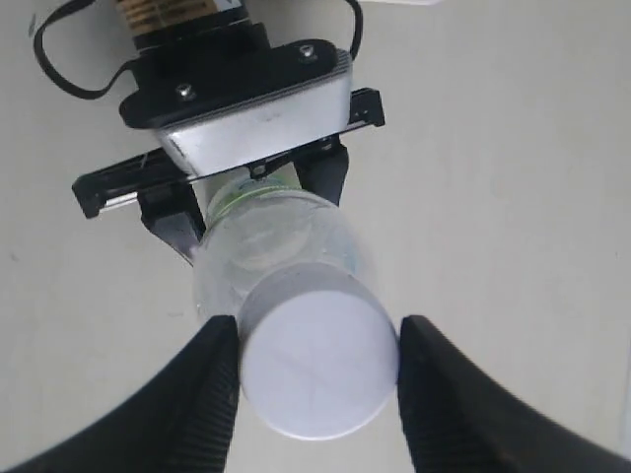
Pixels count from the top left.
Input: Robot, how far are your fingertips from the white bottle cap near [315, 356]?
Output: 23 mm.
